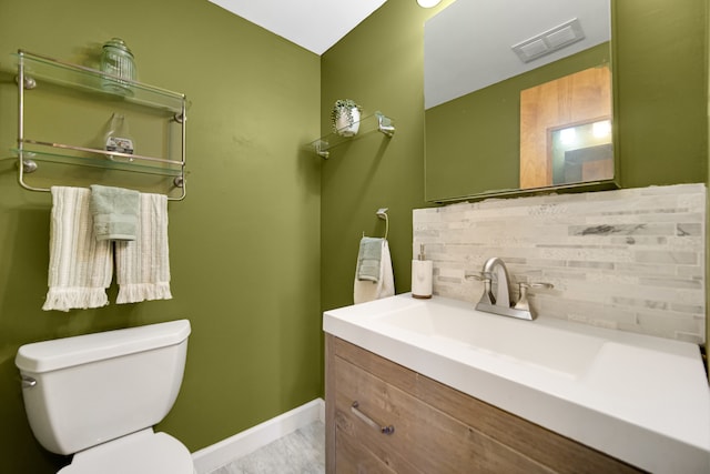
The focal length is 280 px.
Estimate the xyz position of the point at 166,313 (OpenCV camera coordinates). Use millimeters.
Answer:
(-849, 346, 1282)

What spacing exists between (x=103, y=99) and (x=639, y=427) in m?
1.80

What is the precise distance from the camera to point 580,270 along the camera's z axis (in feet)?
2.71

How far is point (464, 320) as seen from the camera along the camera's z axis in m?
0.96

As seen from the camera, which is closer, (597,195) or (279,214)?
(597,195)

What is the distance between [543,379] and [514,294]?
19.8 inches

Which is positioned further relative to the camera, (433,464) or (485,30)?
(485,30)

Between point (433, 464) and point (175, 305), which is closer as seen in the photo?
point (433, 464)

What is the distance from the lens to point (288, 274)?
170 cm

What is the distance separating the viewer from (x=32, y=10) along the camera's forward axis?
3.38ft

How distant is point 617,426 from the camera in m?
0.39

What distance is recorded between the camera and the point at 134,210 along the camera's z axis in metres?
1.08

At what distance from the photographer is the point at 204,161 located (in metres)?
1.39

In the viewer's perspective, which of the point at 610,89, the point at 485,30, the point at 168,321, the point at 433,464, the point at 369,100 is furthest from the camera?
the point at 369,100

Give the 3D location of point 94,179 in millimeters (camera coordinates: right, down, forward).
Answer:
(-1042, -231, 1138)

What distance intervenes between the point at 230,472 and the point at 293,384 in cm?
48

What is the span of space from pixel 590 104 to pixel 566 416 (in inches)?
31.7

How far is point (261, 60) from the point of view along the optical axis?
158 centimetres

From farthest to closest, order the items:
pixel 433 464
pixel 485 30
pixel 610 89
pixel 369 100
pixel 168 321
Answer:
pixel 369 100
pixel 168 321
pixel 485 30
pixel 610 89
pixel 433 464

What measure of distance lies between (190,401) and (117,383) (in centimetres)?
44

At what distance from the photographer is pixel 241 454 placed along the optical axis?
4.84 ft

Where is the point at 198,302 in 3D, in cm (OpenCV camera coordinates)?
(-76, 32, 137)

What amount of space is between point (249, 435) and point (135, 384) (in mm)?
739
